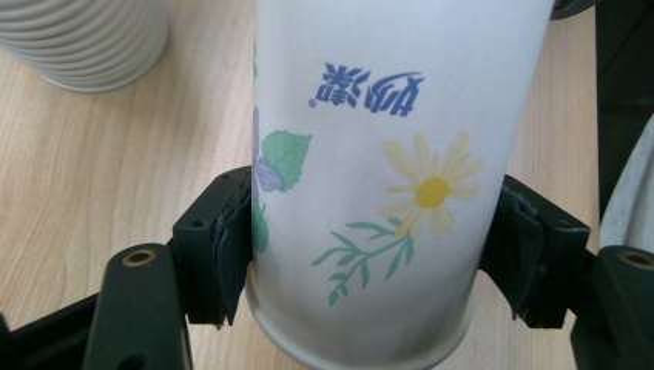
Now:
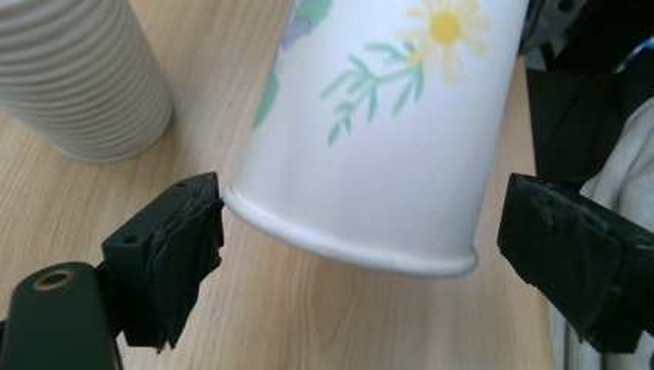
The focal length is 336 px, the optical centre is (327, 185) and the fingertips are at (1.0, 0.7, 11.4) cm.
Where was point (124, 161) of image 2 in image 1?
[118, 89]
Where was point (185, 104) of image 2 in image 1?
[183, 20]
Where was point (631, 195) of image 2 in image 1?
out of view
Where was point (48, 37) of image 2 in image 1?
out of view
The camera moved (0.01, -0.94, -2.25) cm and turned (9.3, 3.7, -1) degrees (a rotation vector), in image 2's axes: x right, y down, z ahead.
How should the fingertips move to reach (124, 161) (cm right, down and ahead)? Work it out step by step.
Match in image 1: (118, 89)
Lens distortion: small
With the camera's turn undone = (118, 89) rotated by (-9.3, -3.7, 1) degrees = (96, 139)
Shift in x = 96 - 124 = -28 px
Pixels from centre = 96 - 327 = -231 px
Depth = (focal length * move right - pixels from centre * move ahead) / shift = (336 * 0.01 - (-231) * (-2.25)) / (-28) = (3.36 - 519.75) / (-28) = -516.39 / (-28) = 18.4 cm
Right of the camera = (x - centre x) * depth / focal length = (124 - 327) * 18.4 / 336 = -11.1 cm
Down from the camera = (y - centre y) * depth / focal length = (161 - 185) * 18.4 / 336 = -1.3 cm
Offset = (right, down, depth) - fingertips = (-11.1, -1.3, 18.4) - (1.0, 0.7, 11.4) = (-12.1, -2.0, 7.0) cm
Between the fingers? no
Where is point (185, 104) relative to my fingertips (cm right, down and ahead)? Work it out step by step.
Match in image 1: (183, 20)
Lens distortion: small
With the camera's turn undone = (183, 20) rotated by (-9.3, -3.7, 1) degrees = (169, 77)
Shift in y = 77 - 104 = -27 px
Pixels from centre = 77 - 185 = -108 px
Depth = (focal length * move down - pixels from centre * move ahead) / shift = (336 * (-0.94) - (-108) * (-2.25)) / (-27) = (-315.84 - 243) / (-27) = -558.84 / (-27) = 20.7 cm
Right of the camera = (x - centre x) * depth / focal length = (185 - 327) * 20.7 / 336 = -8.7 cm
Down from the camera = (y - centre y) * depth / focal length = (104 - 185) * 20.7 / 336 = -5.0 cm
Offset = (right, down, depth) - fingertips = (-8.7, -5.0, 20.7) - (1.0, 0.7, 11.4) = (-9.7, -5.7, 9.3) cm
Between the fingers? no
